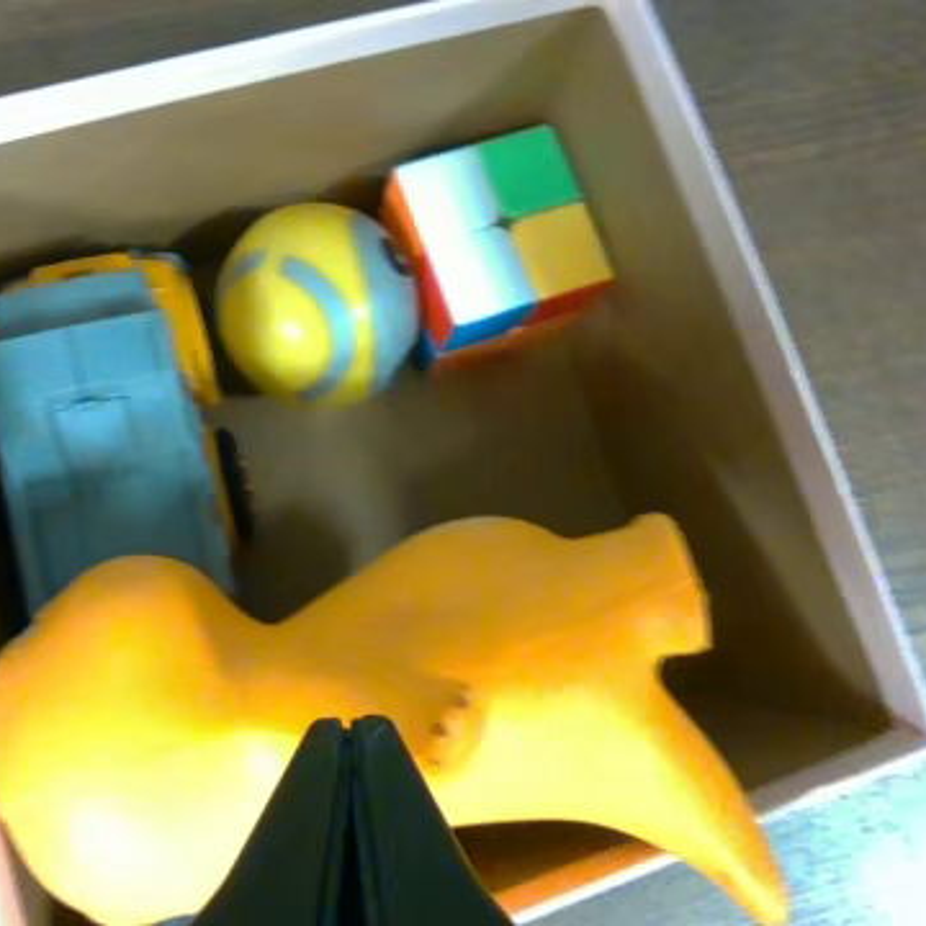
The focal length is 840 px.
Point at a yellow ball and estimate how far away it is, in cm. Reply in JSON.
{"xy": [320, 317], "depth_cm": 21.8}
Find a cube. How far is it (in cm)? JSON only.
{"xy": [487, 217], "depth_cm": 23.3}
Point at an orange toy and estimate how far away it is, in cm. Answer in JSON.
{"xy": [497, 639], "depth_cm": 14.4}
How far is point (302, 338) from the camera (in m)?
0.219
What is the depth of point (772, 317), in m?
0.181
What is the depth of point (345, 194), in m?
0.255
